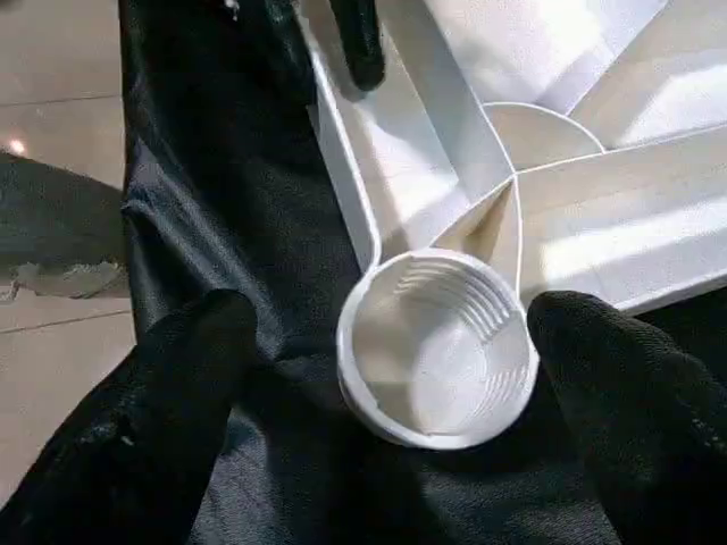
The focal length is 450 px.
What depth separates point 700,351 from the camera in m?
0.22

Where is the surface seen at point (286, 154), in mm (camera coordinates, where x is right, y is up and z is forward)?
(-41, 64, 234)

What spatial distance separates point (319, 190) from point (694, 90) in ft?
0.83

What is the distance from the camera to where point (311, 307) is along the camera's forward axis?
0.20m

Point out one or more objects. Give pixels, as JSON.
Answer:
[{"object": "corner socket", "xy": [437, 353]}]

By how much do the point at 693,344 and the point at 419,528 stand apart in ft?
0.54

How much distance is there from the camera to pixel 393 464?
17.5cm

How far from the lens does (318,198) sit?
22.4 cm

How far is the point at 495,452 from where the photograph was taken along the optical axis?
0.18m

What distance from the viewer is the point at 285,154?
0.767 feet

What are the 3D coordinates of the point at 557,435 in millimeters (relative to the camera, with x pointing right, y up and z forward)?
(79, -65, 183)

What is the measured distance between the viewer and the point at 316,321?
19.6 cm

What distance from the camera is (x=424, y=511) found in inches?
6.59
